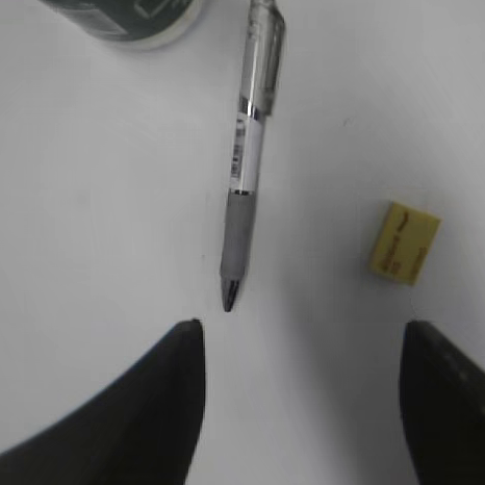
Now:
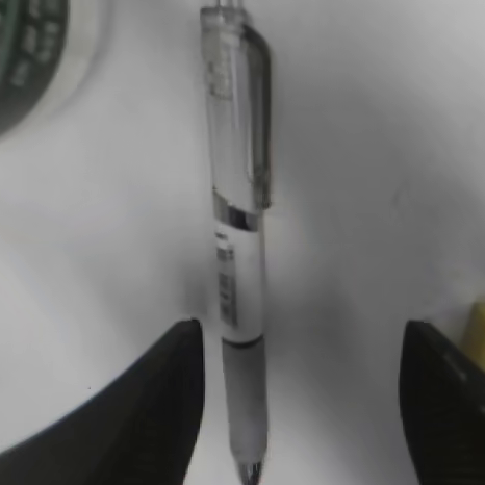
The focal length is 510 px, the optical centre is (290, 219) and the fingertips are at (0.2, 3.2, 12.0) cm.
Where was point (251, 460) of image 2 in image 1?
[232, 277]
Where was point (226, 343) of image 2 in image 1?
[231, 191]
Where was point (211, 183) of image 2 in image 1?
[239, 90]
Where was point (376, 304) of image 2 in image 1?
[329, 187]
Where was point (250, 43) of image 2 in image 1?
[274, 16]
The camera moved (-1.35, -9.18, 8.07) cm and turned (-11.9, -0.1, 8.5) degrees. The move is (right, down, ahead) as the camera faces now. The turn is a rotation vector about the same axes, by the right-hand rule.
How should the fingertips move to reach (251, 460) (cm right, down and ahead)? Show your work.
Match in image 1: (232, 277)
Lens distortion: small
Corrected for the turn = (232, 277) rotated by (11.9, 0.1, -8.5) degrees = (234, 179)
Parallax in y = 179 - 460 = -281 px
Pixels from centre = 179 - 219 = -40 px
Depth = (focal length × move down - pixels from centre × move ahead) / parallax = (510 × (-9.18) - (-40) × 8.07) / (-281) = (-4681.8 - (-322.8)) / (-281) = -4359 / (-281) = 15.5 cm
Right of the camera = (x - centre x) × depth / focal length = (251 - 290) × 15.5 / 510 = -1.2 cm
Down from the camera = (y - centre y) × depth / focal length = (460 - 219) × 15.5 / 510 = 7.3 cm
Offset = (right, down, depth) - fingertips = (-1.2, 7.3, 15.5) - (0.2, 3.2, 12.0) = (-1.4, 4.1, 3.5) cm
Between the fingers? no
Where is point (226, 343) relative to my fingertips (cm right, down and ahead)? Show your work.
Match in image 1: (231, 191)
Lens distortion: small
Corrected for the turn = (231, 191) rotated by (11.9, 0.1, -8.5) degrees = (218, 92)
Parallax in y = 92 - 343 = -251 px
Pixels from centre = 92 - 219 = -127 px
Depth = (focal length × move down - pixels from centre × move ahead) / parallax = (510 × (-9.18) - (-127) × 8.07) / (-251) = (-4681.8 - (-1024.89)) / (-251) = -3656.91 / (-251) = 14.6 cm
Right of the camera = (x - centre x) × depth / focal length = (226 - 290) × 14.6 / 510 = -1.8 cm
Down from the camera = (y - centre y) × depth / focal length = (343 - 219) × 14.6 / 510 = 3.5 cm
Offset = (right, down, depth) - fingertips = (-1.8, 3.5, 14.6) - (0.2, 3.2, 12.0) = (-2.0, 0.3, 2.6) cm
Between the fingers? no
